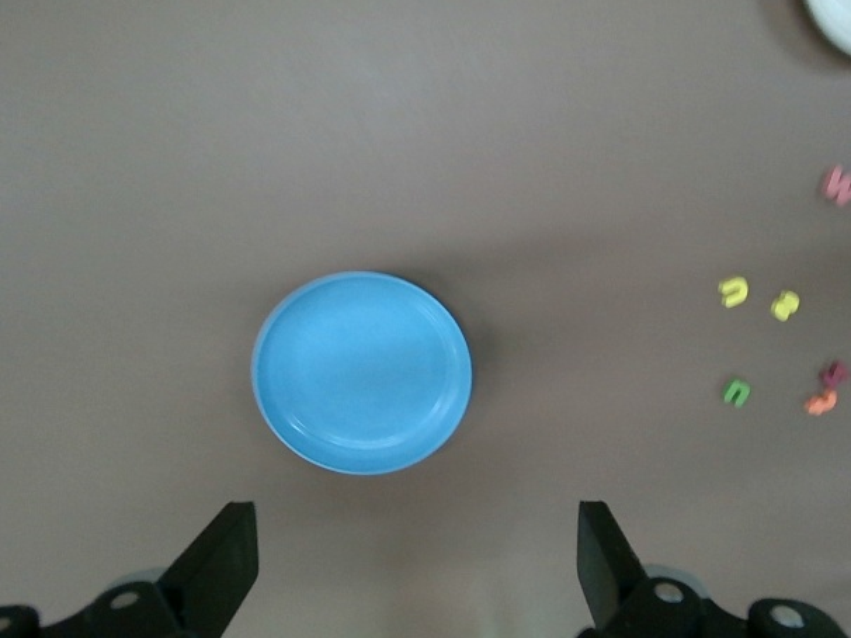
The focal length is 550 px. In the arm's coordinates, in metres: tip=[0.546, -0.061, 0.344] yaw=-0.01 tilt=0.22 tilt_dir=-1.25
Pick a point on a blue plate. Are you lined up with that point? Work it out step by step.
Blue plate: at (360, 357)
Where the gripper would land: (414, 265)
Offset right in the image ≈ -0.055 m
Offset up in the image ≈ -0.086 m
Image right, in the arm's axes = (cos(yaw), sin(yaw)) = (cos(-0.01), sin(-0.01)) = (1.000, -0.010)
Image up, in the arm's axes = (-sin(yaw), cos(yaw)) = (0.010, 1.000)
Move = offset right × image right + offset up × image up = -0.055 × (1.000, -0.010) + (-0.086) × (0.010, 1.000) = (-0.056, -0.085) m
Goal = tip + move = (0.546, -0.061) + (-0.056, -0.085) = (0.490, -0.146) m
Distance to move = √((-0.056)² + (-0.085)²) = 0.102 m
Lined up (within 0.02 m)? 0.102 ≥ 0.02, so no
